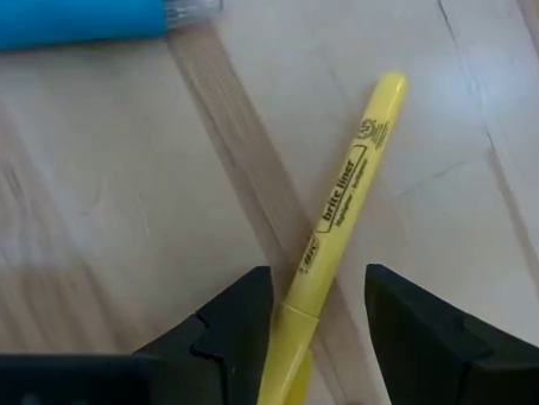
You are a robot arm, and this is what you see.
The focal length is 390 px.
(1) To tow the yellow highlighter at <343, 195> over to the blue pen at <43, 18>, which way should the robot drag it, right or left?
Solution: left
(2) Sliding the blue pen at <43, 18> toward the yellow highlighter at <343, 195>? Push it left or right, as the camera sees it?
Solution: right
